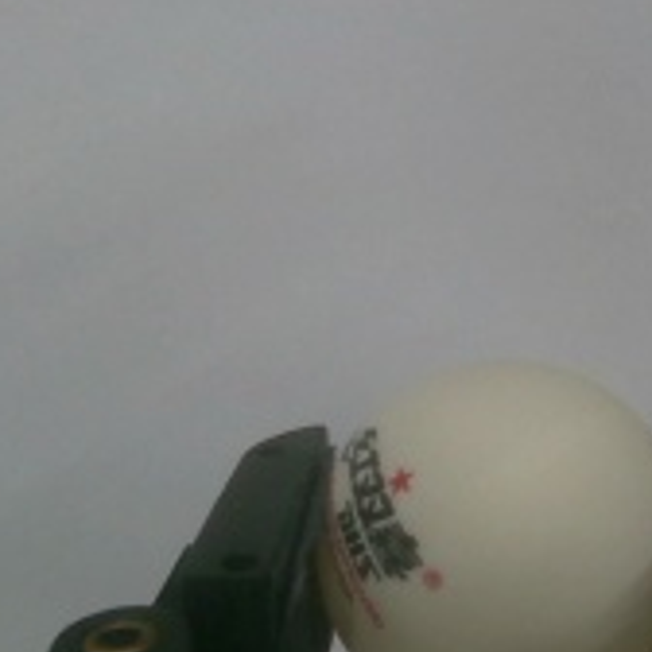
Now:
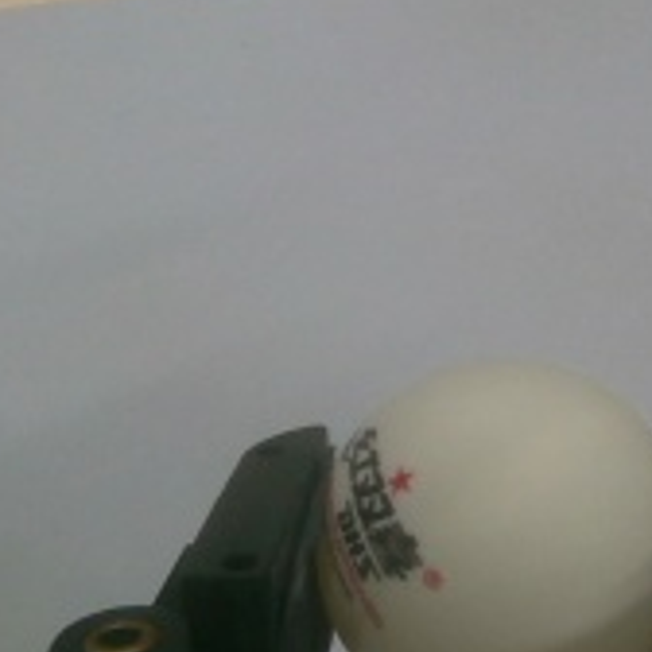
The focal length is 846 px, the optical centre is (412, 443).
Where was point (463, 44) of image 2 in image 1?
out of view
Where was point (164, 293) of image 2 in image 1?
out of view
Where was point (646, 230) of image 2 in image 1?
[313, 185]
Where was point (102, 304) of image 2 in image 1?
out of view
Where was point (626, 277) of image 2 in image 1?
[281, 258]
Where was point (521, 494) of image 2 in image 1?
moved
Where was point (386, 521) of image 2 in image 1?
on the gripper
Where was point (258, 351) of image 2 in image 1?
out of view
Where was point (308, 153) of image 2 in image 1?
out of view
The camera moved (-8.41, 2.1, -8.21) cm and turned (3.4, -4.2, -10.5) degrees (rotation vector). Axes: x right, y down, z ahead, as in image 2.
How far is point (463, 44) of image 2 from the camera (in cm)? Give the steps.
Match in image 1: out of view, so can't triangulate
Estimated depth: about 34.0 cm
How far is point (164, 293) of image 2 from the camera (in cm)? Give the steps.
Match in image 1: out of view, so can't triangulate
Estimated depth: about 23.8 cm
